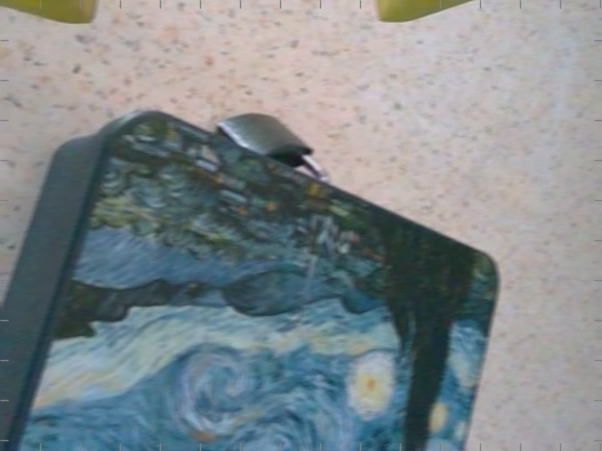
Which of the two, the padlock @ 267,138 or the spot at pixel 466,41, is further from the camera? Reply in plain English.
The spot at pixel 466,41 is deeper.

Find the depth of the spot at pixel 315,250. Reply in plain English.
The spot at pixel 315,250 sits about 0.177 metres away.

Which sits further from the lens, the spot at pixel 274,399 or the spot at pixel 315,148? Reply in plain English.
The spot at pixel 315,148 is farther.

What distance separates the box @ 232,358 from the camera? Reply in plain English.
Around 0.161 metres.

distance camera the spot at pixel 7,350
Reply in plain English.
I'd say 0.155 metres.

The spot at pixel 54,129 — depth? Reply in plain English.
0.194 metres, roughly.

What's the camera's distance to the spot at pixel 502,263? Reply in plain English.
Approximately 0.367 metres.

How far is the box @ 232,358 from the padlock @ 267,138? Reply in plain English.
I'd say 0.097 metres.

